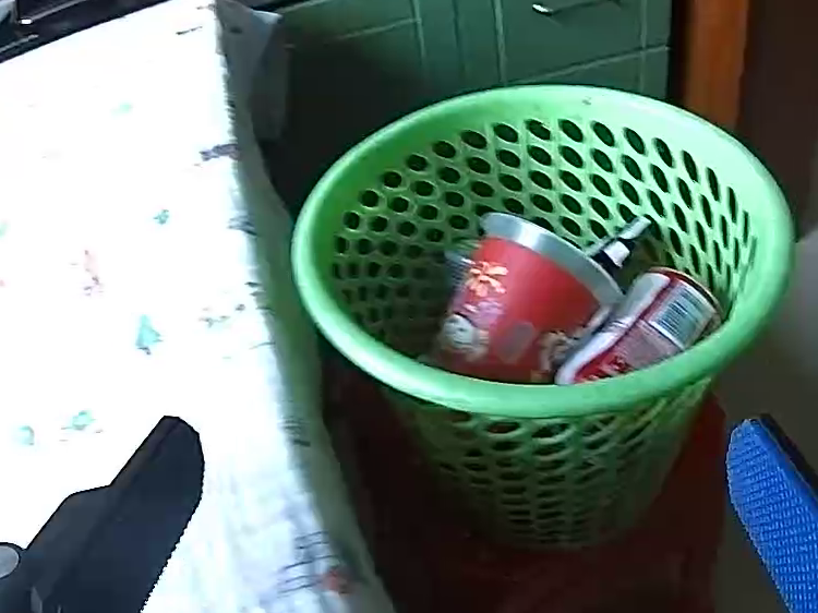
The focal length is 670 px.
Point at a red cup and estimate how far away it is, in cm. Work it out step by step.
Pixel: (531, 293)
Opposite edges: (462, 284), (585, 334)
Size in pixels = sqrt((585 - 462)^2 + (334 - 284)^2) = 133 px
Physical size: about 7.2 cm
Depth = focal length * physical size / size in pixels = 670 * 7.2 / 133 = 36.3 cm
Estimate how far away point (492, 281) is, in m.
0.358
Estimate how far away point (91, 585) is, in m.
0.068
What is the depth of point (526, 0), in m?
0.958
